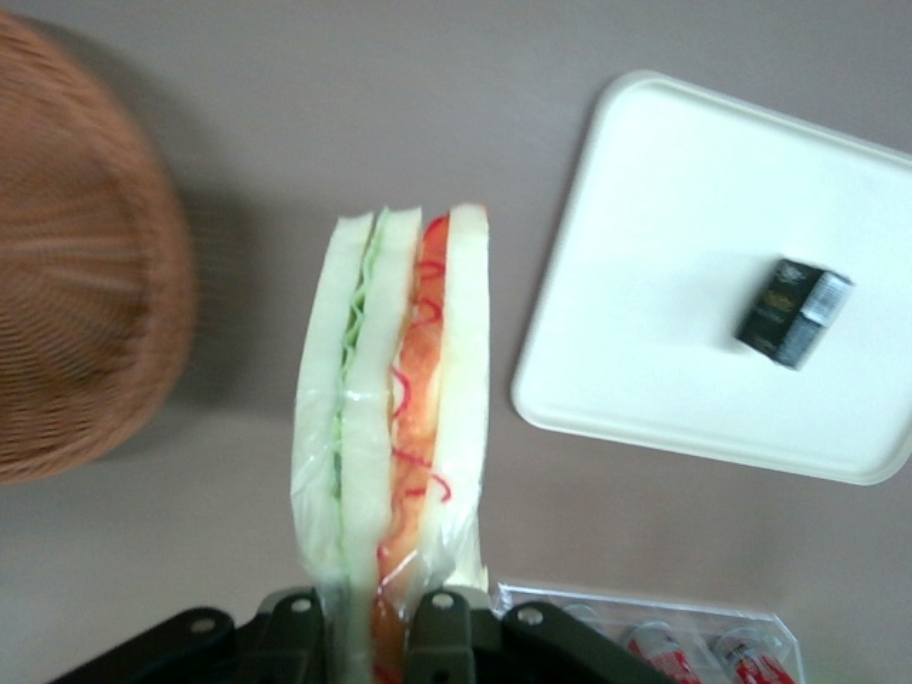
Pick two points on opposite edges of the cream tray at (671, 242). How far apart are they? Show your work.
Actual size ~ 28.1 cm
Opposite edges: (705, 456), (767, 111)
Size in the image = sqrt((767 - 705)**2 + (456 - 111)**2) = 351 px
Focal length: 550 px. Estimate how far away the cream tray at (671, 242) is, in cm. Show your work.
Depth = focal length * actual size / size in the image = 550 * 28.1 / 351 = 44.0 cm
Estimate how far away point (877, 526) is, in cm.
54.3
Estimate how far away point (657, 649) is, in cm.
52.9
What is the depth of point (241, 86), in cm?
34.8
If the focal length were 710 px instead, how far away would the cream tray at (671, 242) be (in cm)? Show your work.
Depth = focal length * actual size / size in the image = 710 * 28.1 / 351 = 56.8 cm
